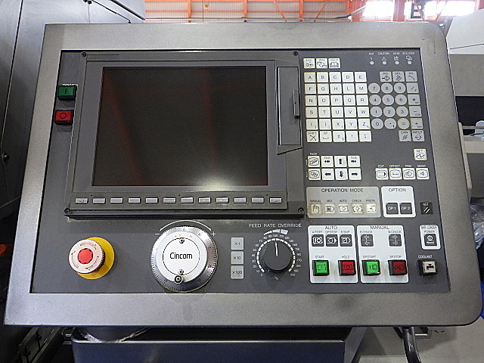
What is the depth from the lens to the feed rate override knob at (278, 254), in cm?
46.5
